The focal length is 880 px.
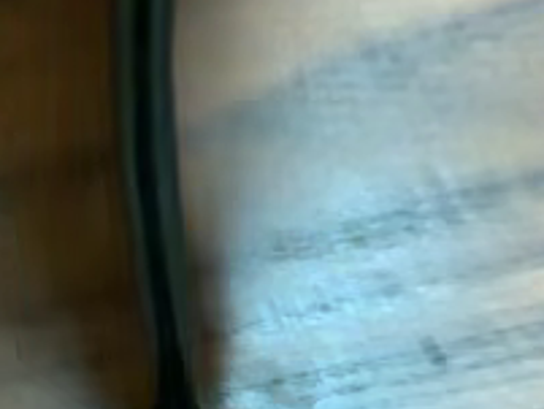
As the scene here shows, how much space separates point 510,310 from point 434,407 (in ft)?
0.052

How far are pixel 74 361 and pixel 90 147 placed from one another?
28 millimetres

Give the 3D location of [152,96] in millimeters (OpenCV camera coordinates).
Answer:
(-10, -9, 74)

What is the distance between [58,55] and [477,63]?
3.6 centimetres

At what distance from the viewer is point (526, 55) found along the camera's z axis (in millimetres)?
78

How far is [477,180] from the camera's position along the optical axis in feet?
0.279

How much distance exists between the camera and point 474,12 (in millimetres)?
75

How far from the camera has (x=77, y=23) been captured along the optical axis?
0.071 metres

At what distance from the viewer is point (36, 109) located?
7.5 centimetres

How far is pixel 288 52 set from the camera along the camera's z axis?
0.075m

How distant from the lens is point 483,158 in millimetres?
84

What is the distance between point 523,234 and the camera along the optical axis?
9.0cm

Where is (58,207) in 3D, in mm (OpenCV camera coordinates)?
(-20, 0, 82)

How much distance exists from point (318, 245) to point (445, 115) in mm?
18

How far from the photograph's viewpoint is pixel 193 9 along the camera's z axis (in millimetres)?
72

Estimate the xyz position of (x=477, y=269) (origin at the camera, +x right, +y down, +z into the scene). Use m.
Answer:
(0.021, 0.006, 0.092)

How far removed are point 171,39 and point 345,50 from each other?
0.015 meters

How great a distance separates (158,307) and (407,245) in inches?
1.00
